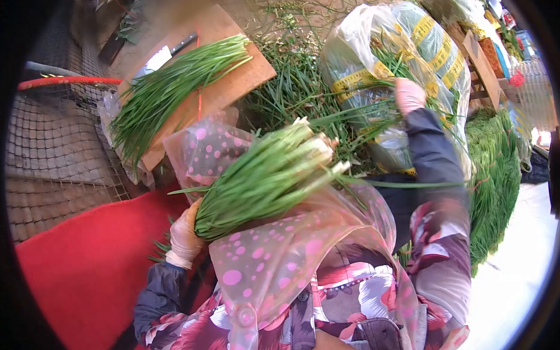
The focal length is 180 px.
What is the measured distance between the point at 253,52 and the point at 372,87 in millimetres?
338

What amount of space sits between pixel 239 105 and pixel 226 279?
24.02 inches

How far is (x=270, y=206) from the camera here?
0.27 m

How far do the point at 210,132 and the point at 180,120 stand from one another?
0.568ft

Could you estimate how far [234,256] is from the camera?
0.22 meters

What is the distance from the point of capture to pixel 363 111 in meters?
0.44

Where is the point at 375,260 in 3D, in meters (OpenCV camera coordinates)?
(0.118, 0.108, 0.188)

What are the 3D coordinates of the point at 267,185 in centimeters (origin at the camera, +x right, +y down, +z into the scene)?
(-1.7, 1.5, 26.2)

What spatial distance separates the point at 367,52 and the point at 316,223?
1.336ft

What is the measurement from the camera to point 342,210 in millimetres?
341

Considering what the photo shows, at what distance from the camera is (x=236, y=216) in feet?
0.92

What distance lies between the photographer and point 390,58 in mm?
381

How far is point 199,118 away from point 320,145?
0.33 metres

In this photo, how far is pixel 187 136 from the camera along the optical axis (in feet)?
1.08

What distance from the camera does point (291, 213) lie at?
37.5 centimetres

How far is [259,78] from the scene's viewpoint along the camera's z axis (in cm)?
41.6

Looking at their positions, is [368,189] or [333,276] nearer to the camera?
[333,276]

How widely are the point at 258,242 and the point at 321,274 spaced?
10.1 cm

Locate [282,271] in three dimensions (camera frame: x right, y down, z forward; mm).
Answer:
(3, 109, 187)
